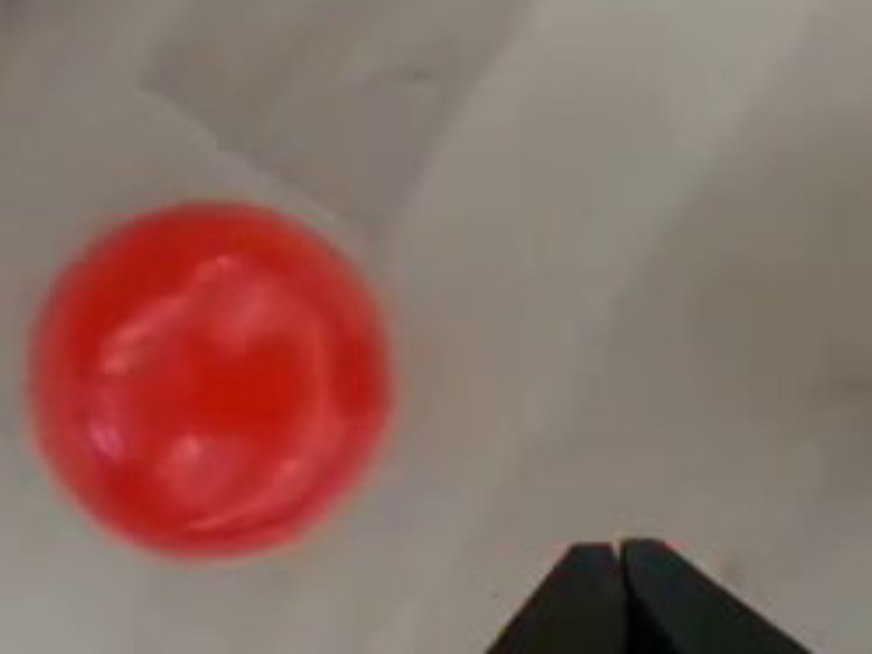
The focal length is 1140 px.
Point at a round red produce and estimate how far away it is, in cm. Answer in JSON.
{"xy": [211, 372], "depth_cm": 15.6}
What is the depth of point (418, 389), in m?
0.200
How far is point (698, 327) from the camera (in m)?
0.214
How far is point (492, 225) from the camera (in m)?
0.199
